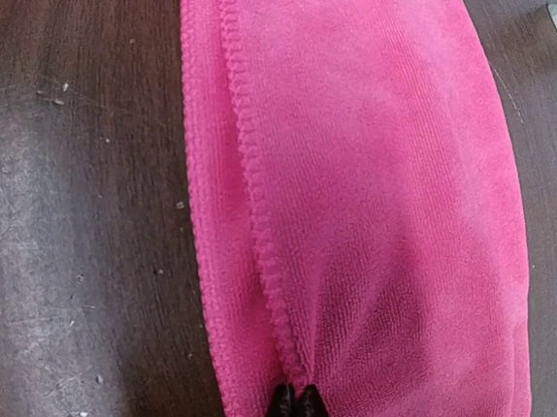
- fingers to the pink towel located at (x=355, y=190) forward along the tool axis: 4 centimeters.
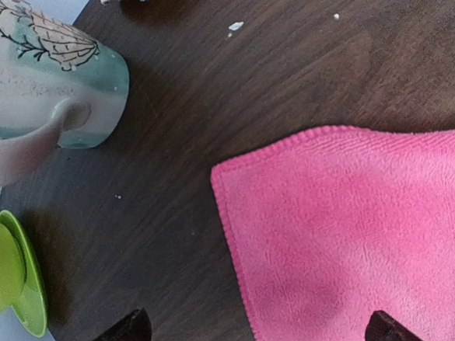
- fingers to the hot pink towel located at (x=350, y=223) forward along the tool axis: 3 centimeters.
